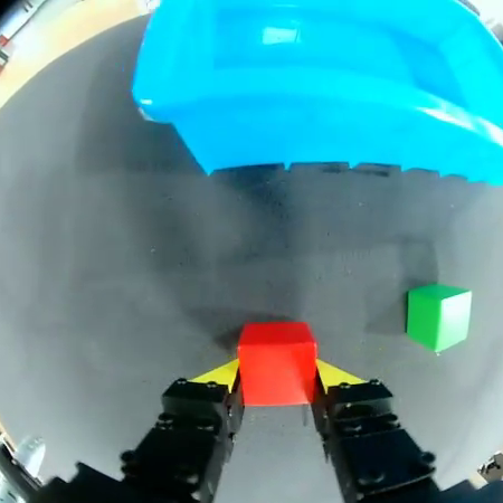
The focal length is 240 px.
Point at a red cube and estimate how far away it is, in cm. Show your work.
Position in the image: (275, 360)
Edges: (238, 364), (318, 364)
Span in the image = 318 − 238 = 80 px
True span ≈ 3.2 cm
Depth = focal length × true span ÷ span in the image = 240 × 3.2 ÷ 80 = 9.6 cm
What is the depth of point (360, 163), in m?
0.110
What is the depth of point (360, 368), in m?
0.124
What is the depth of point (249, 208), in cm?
10.7
